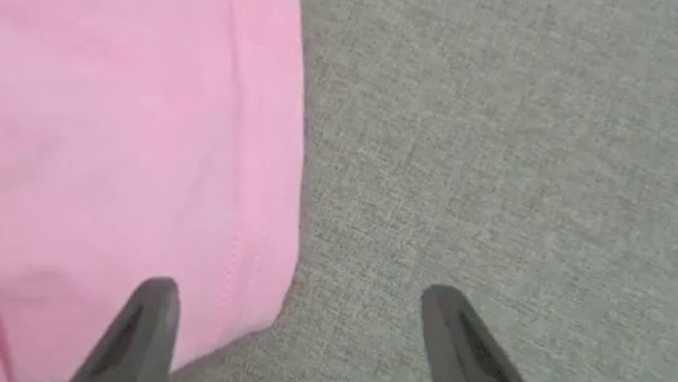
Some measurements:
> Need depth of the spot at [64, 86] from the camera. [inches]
5.9
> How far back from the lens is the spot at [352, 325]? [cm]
14.5
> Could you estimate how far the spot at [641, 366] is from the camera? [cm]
15.0
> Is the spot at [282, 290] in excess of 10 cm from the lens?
yes
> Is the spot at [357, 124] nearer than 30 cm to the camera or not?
yes
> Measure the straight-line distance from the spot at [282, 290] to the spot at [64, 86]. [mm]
74
